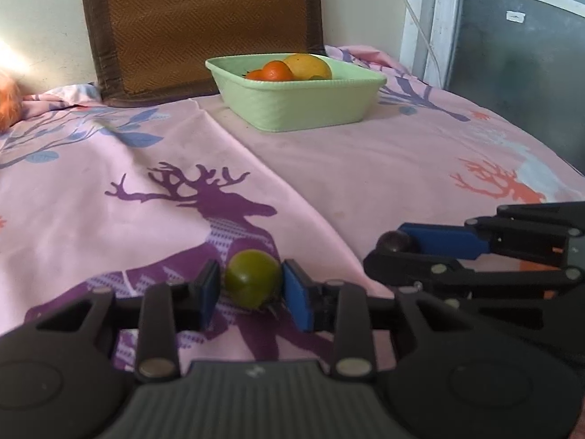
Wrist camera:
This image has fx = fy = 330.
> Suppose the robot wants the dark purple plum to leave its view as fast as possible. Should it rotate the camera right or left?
left
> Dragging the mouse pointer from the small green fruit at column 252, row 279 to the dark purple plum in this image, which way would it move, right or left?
right
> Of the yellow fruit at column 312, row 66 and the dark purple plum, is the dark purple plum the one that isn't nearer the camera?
no
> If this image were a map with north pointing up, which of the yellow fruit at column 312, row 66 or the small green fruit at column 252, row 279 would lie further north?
the yellow fruit
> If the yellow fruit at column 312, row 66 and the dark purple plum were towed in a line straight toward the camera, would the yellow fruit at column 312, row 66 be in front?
no
